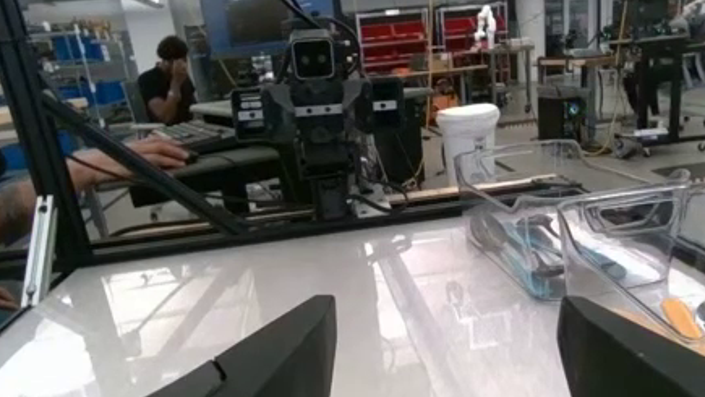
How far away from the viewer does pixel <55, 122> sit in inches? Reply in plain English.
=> Somewhere near 27.7 inches.
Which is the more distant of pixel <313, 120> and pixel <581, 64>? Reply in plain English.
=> Pixel <581, 64>, it's more distant.
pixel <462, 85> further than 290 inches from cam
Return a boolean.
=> false
